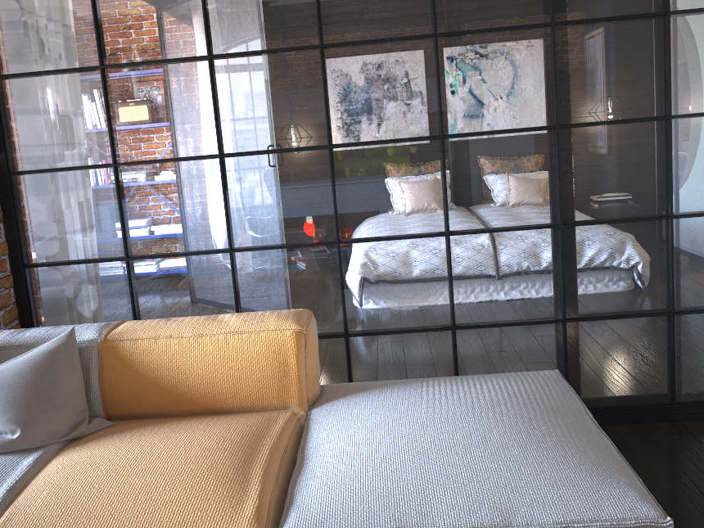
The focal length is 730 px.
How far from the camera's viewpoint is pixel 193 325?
2.45 metres

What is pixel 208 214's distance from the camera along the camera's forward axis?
285cm

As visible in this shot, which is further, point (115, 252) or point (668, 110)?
point (115, 252)

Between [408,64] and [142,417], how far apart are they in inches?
62.4

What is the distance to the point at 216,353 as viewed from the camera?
2.36m

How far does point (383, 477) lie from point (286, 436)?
430 millimetres

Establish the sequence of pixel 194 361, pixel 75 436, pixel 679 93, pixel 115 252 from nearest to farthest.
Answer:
pixel 75 436 → pixel 194 361 → pixel 679 93 → pixel 115 252

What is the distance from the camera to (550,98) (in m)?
2.72

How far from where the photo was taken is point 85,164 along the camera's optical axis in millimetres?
2836

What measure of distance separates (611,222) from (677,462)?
2.92ft

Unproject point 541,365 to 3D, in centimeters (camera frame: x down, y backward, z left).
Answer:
(40, -291, -75)

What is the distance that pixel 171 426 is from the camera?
2.20 meters

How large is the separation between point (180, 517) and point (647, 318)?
6.47 ft

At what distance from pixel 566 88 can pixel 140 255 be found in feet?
5.80

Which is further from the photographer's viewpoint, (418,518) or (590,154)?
(590,154)

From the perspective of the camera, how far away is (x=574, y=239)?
9.22 feet

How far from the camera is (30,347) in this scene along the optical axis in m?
2.42

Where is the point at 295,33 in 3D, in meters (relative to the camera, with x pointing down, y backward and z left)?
(-0.87, -2.72, 0.21)

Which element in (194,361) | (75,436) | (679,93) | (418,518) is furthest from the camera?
(679,93)

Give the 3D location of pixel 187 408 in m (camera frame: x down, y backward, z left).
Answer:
(0.47, -2.38, 0.54)

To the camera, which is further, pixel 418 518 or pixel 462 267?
pixel 462 267

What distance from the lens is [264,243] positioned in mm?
2863

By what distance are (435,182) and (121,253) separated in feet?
4.19
